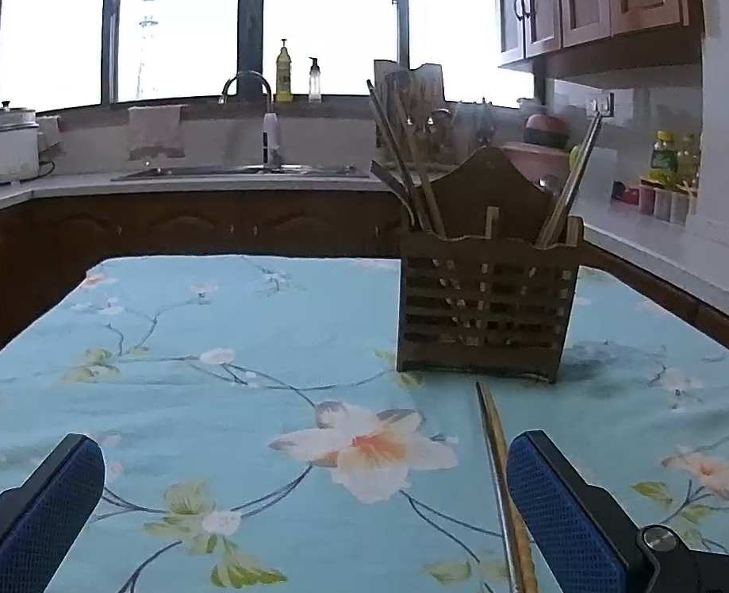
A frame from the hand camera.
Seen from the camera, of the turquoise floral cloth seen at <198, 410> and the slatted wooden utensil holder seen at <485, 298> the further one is the slatted wooden utensil holder.
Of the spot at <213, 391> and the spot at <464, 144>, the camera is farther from the spot at <464, 144>.
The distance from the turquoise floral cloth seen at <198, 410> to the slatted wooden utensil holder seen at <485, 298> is 23.2 centimeters.
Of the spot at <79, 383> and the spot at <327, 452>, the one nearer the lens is the spot at <327, 452>.
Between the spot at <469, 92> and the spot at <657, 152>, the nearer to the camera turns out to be the spot at <657, 152>.
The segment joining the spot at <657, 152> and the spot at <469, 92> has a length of 102.1 centimeters.
